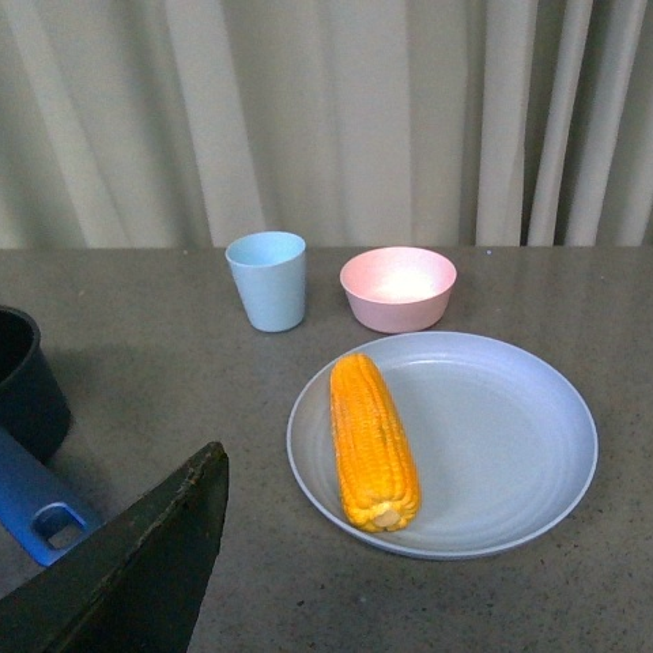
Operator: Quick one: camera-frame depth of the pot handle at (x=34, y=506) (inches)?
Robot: 10.3 inches
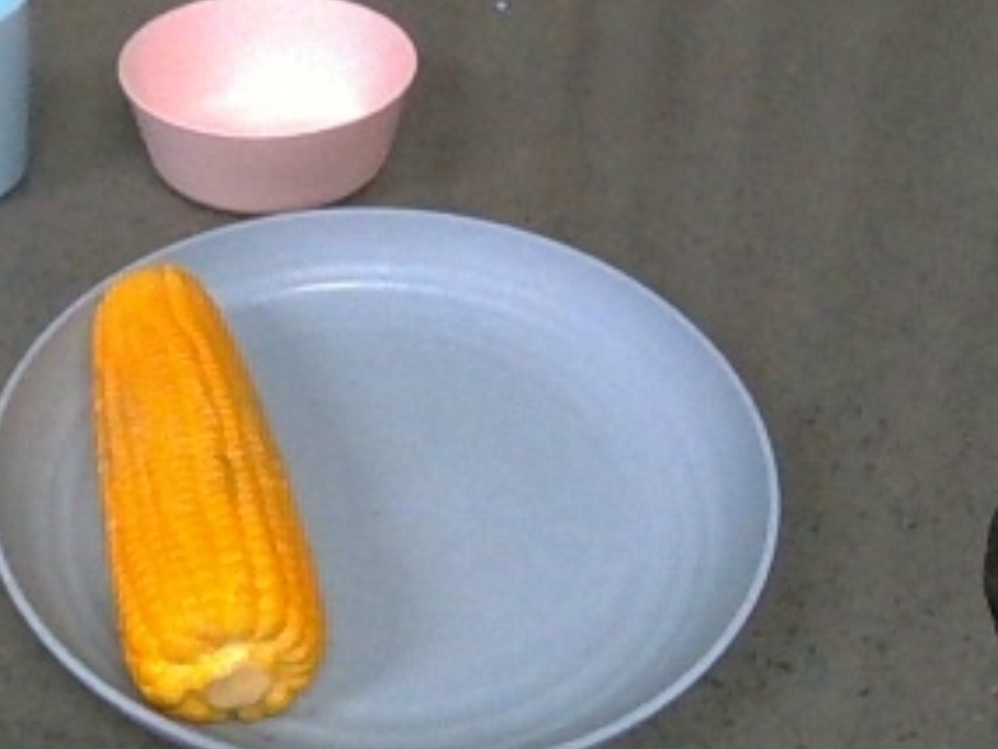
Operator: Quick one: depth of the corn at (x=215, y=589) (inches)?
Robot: 13.2 inches
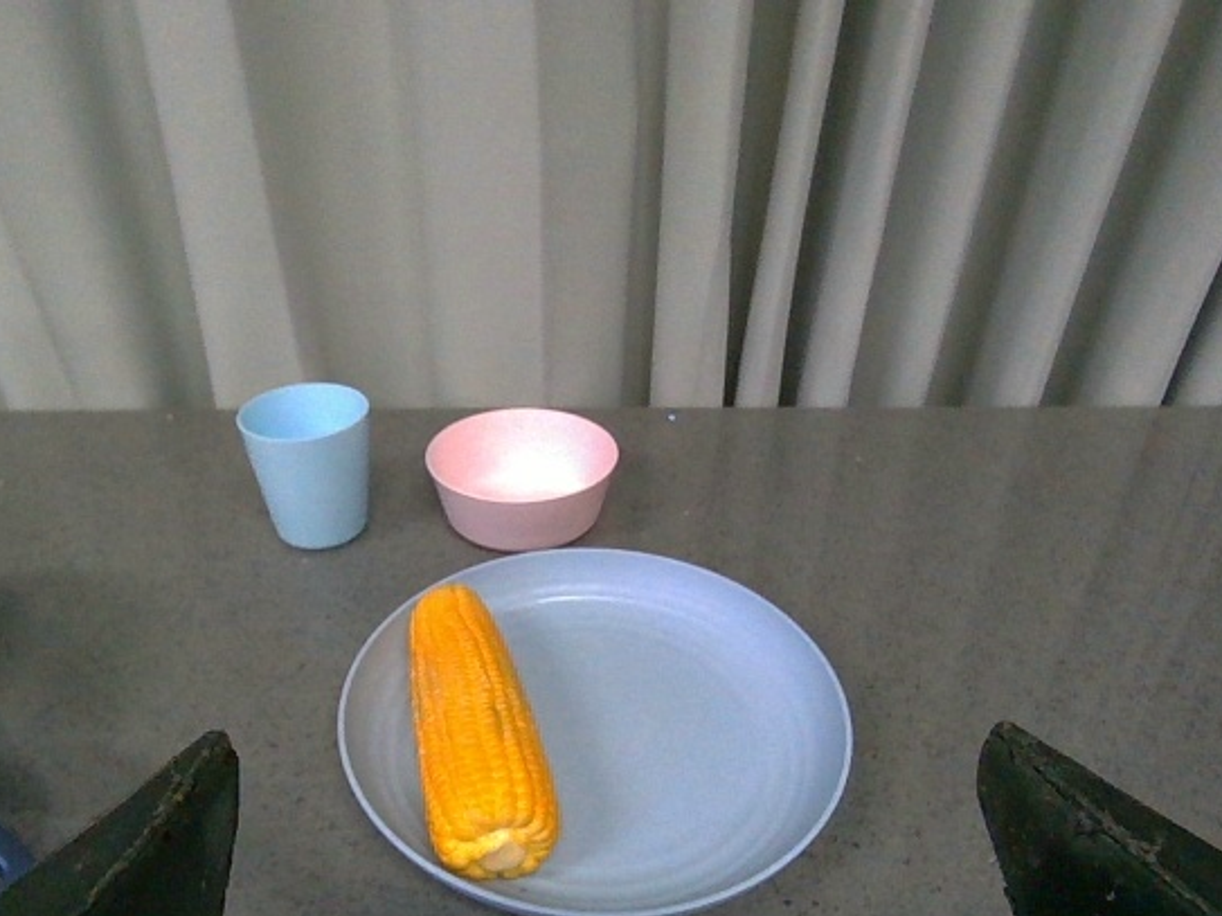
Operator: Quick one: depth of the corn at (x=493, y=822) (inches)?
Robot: 12.9 inches
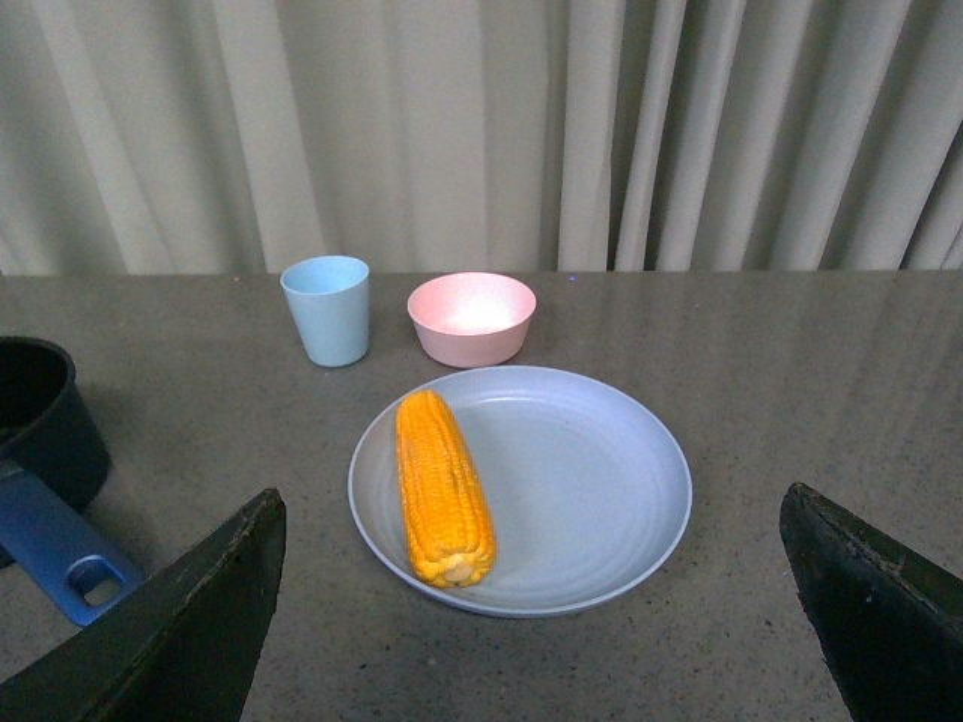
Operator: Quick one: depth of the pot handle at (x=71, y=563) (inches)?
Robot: 10.3 inches
